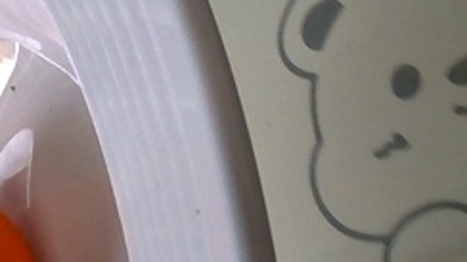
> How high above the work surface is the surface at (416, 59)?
It's 0.0 centimetres up.
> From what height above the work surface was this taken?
The camera is at 19.6 centimetres.
